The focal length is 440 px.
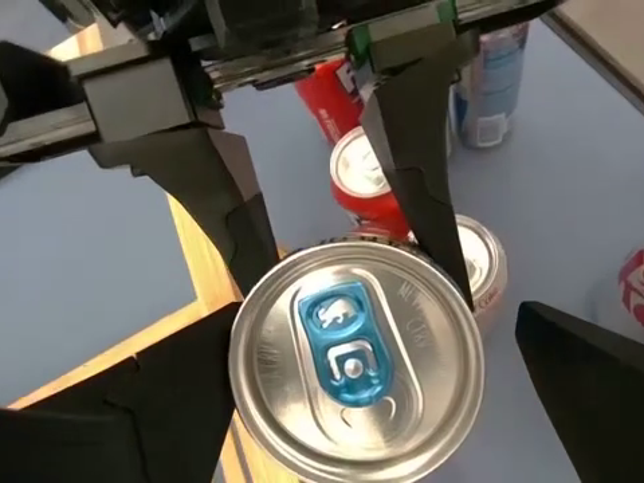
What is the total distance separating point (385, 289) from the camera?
8.6cm

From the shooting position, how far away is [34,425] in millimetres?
44

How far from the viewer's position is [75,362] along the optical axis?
1.428 ft

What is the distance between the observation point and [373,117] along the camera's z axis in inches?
4.59

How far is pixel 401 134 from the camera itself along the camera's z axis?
0.112 m

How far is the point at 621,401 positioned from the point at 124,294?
1.504 feet

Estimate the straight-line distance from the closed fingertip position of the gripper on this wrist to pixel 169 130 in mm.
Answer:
71

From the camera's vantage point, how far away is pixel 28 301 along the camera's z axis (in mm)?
490

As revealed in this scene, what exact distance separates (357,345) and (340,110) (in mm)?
317

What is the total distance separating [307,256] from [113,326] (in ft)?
1.362

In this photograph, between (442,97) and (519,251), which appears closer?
(442,97)

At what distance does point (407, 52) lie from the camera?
105mm

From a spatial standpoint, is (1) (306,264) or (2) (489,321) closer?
(1) (306,264)

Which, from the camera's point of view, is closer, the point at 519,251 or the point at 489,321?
the point at 489,321

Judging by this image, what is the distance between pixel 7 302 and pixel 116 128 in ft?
1.656

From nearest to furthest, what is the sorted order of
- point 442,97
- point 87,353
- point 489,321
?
1. point 442,97
2. point 489,321
3. point 87,353

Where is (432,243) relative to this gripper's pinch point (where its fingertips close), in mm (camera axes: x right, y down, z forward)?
(16, -20, 13)

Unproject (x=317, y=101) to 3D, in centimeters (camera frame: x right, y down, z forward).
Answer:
(-0.3, -11.8, 36.7)

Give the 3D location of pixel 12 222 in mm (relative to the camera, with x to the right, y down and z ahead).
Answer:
(-383, -24, 555)

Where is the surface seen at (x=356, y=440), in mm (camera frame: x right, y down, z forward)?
(7, 40, 85)

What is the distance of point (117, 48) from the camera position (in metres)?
0.104

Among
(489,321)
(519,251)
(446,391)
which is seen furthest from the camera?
(519,251)

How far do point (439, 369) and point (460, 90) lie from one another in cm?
30.7

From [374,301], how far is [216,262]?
0.498 feet

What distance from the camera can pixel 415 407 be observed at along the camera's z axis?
0.084 meters

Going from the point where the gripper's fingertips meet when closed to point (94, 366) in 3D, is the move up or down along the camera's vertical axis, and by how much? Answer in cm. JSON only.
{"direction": "down", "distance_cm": 9.5}

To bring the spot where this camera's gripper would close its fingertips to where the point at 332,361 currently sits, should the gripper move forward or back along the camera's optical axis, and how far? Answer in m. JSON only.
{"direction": "back", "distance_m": 0.023}
